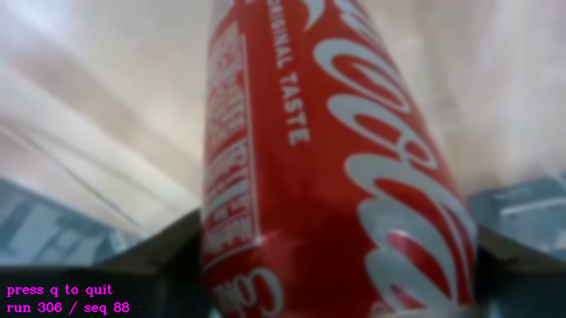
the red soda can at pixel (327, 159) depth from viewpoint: 2.4 in
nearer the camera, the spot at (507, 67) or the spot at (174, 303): the spot at (174, 303)
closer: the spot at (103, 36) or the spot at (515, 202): the spot at (103, 36)
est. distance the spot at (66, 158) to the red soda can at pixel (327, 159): 10.0 in
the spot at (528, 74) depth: 6.6 in
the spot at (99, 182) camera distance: 10.2 in
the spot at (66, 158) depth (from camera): 9.1 in
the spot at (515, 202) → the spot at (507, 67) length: 5.6 in
